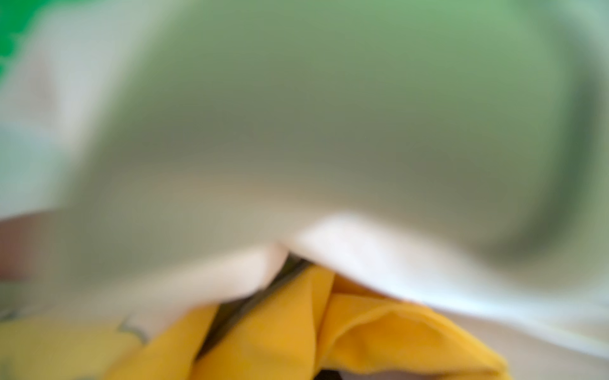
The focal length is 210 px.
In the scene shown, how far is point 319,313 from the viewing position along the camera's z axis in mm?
87
